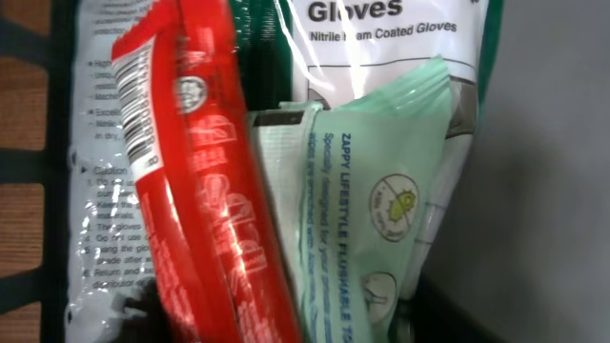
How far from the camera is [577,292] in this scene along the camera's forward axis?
92mm

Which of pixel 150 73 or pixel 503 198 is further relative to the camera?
pixel 503 198

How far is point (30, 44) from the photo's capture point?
91mm

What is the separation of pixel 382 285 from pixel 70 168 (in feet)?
0.327

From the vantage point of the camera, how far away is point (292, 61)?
0.284 ft

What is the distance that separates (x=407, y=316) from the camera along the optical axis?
72 millimetres

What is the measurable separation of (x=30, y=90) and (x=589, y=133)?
6.59 inches

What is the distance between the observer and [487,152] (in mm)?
96

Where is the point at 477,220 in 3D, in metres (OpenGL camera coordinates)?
(0.053, -0.015, -0.096)

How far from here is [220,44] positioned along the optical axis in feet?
0.212

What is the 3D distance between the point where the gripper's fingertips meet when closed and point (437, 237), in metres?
0.045

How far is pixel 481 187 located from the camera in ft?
0.315

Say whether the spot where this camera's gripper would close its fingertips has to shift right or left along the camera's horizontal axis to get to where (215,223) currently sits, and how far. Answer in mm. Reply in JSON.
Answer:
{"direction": "left", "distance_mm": 17}

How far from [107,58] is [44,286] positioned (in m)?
0.073

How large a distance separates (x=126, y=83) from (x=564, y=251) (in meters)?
0.128

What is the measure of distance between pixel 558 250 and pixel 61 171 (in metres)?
0.155

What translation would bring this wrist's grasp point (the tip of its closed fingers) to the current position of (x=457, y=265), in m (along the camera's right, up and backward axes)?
(0.048, 0.004, -0.002)

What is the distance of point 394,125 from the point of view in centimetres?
6.7

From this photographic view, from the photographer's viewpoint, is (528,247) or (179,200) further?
(528,247)

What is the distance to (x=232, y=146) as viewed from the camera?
2.42 inches

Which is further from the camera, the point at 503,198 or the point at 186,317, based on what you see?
the point at 503,198

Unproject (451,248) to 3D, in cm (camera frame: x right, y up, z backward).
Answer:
(4.6, -2.4, -9.7)

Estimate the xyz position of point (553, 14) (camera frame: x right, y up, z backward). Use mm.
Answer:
(76, 48, -94)

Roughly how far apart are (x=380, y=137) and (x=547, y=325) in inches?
3.29
